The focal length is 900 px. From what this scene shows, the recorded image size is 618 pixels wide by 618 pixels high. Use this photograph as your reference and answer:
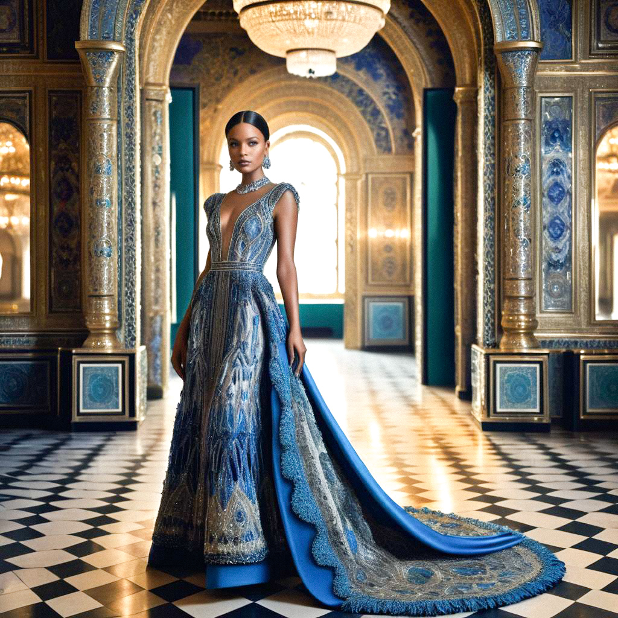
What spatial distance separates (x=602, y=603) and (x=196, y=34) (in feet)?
42.5

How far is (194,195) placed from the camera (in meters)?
10.2

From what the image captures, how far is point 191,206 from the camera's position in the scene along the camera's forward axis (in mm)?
10219

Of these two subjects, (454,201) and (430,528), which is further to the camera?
(454,201)

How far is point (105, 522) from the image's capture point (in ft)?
15.1

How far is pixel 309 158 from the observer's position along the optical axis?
18.9 m

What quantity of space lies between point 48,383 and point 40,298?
0.75m

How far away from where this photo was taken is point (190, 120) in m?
10.1

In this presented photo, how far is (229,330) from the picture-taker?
3.64 m

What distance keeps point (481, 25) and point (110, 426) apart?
4.82 meters

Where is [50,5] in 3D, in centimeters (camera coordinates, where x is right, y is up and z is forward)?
(-225, 264, 781)

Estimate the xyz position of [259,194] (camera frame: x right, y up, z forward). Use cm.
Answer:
(-20, 48, 374)

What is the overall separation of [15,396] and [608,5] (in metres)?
6.17

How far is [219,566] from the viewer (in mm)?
3420

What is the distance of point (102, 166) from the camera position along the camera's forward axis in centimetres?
754

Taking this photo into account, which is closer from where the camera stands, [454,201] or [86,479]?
[86,479]

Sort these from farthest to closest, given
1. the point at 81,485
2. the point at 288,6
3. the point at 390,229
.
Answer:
the point at 390,229, the point at 288,6, the point at 81,485

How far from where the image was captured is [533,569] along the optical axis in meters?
3.70

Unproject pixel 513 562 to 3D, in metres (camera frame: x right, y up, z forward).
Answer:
(0.86, -1.06, 3.77)

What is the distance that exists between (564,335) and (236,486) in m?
5.06

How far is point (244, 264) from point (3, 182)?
493 centimetres

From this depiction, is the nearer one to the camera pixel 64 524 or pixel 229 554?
pixel 229 554

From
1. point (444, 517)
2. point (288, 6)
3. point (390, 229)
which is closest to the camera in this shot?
point (444, 517)
